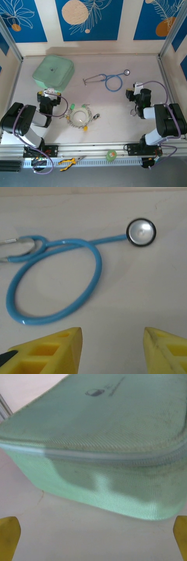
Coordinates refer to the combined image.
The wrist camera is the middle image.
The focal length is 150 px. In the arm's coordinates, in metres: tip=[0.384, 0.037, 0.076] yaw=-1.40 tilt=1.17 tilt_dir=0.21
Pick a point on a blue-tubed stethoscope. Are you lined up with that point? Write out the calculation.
Blue-tubed stethoscope: pixel (11, 294)
Going straight down, the gripper lands at: (119, 359)
Gap right in the image ≈ -0.138 m
Gap up in the image ≈ 0.078 m
Image right, in the arm's axes = (cos(yaw), sin(yaw)) = (cos(-1.40), sin(-1.40)) = (0.170, -0.985)
Image up, in the arm's axes = (-sin(yaw), cos(yaw)) = (0.985, 0.170)
Move = gap right · image right + gap up · image up = -0.138 · (0.170, -0.985) + 0.078 · (0.985, 0.170) = (0.053, 0.149) m
New position = tip + move = (0.384, 0.037) + (0.053, 0.149) = (0.437, 0.186) m
Length of the move = √(0.053² + 0.149²) = 0.158 m
Lined up (within 0.02 m)? 0.158 ≥ 0.02, so no
